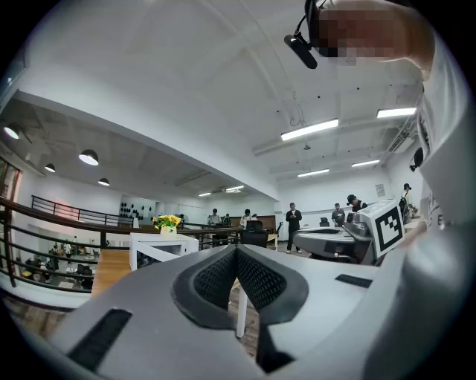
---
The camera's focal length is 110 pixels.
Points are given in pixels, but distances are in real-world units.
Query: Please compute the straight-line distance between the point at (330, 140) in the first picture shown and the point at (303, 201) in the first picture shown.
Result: about 3.04 meters
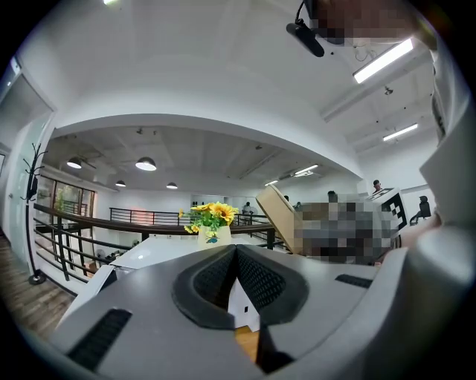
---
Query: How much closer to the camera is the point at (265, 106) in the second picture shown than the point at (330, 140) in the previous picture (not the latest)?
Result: 1.46 meters
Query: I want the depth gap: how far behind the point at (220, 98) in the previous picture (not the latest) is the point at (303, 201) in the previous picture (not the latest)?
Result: about 2.96 meters
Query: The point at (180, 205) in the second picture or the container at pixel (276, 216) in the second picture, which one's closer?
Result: the container at pixel (276, 216) in the second picture
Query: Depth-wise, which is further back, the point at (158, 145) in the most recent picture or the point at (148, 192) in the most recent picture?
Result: the point at (148, 192) in the most recent picture
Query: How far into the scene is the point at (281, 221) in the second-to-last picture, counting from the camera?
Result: about 5.17 meters
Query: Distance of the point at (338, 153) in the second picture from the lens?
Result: about 2.13 meters
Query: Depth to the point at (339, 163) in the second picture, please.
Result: about 2.05 meters
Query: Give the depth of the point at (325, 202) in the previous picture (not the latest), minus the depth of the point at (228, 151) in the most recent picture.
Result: 0.87 meters
